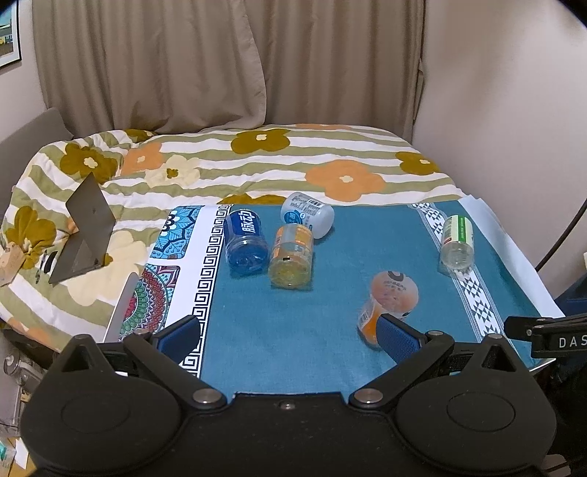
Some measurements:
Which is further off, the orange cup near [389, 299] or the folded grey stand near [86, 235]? folded grey stand
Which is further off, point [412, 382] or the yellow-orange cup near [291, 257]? yellow-orange cup near [291, 257]
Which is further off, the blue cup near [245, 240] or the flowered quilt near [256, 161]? flowered quilt
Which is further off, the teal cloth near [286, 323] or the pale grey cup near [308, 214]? pale grey cup
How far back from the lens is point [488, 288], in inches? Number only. 15.1
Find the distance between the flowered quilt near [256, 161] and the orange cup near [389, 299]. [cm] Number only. 88.9
